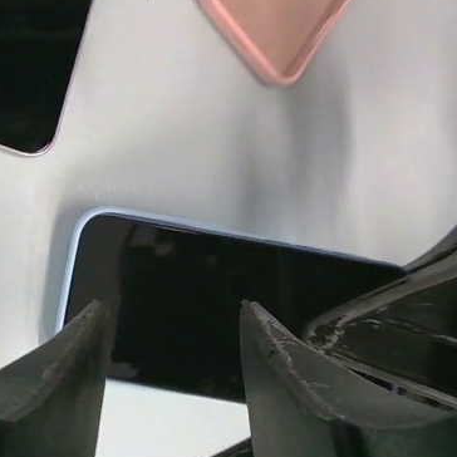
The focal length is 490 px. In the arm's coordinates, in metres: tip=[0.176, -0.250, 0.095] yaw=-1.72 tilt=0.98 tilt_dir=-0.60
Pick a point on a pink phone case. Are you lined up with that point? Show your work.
Pink phone case: at (274, 4)
Spot straight below the gripper: (80, 295)
Error right in the picture ≈ 0.113 m
Error up in the picture ≈ 0.152 m
Picture right, in the arm's axes = (cos(yaw), sin(yaw)) = (cos(-1.72), sin(-1.72)) = (-0.149, -0.989)
Picture up, in the arm's axes = (-sin(yaw), cos(yaw)) = (0.989, -0.149)
Move = error right * picture right + error up * picture up = 0.113 * (-0.149, -0.989) + 0.152 * (0.989, -0.149) = (0.133, -0.134) m
Target = tip + move = (0.176, -0.250) + (0.133, -0.134) = (0.309, -0.384) m
Length of the move = sqrt(0.133^2 + (-0.134)^2) = 0.189 m
Lined up (within 0.02 m)? 0.189 >= 0.02, so no
